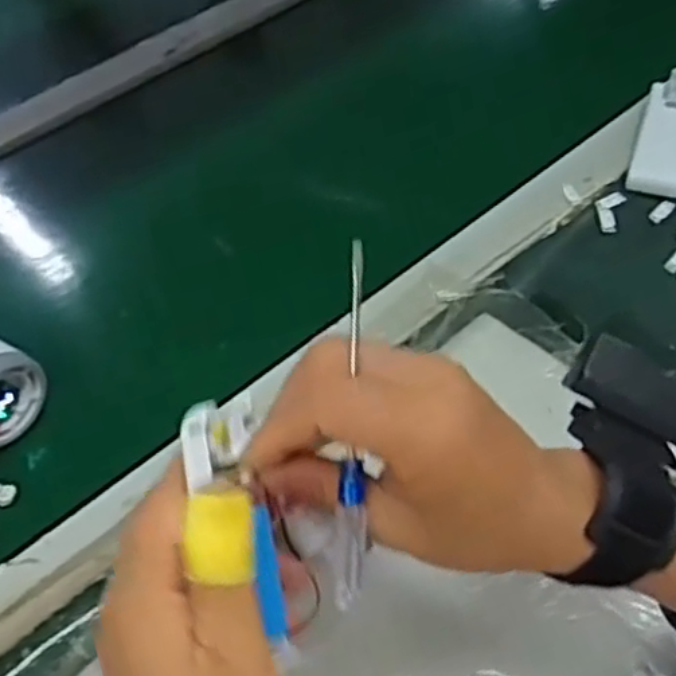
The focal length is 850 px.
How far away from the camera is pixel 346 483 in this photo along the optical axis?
299mm

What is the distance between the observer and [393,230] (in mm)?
736

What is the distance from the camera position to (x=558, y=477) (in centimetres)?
31.2

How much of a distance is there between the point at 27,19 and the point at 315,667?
72.2 cm

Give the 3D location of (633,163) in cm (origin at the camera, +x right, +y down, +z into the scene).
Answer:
(21.8, -12.8, 61.9)

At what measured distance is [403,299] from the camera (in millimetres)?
556

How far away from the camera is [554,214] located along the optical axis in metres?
0.599

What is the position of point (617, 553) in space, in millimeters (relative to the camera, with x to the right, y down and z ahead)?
(103, 79, 307)

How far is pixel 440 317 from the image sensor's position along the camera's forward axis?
1.795ft

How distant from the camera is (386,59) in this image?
1.096 meters

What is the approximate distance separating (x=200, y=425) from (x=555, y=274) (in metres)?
0.340

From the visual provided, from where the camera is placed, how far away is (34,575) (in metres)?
0.461

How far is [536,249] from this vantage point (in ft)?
1.923

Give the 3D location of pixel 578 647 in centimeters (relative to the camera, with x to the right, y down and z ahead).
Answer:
(11.8, 15.1, 40.9)

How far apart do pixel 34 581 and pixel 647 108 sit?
1.741ft
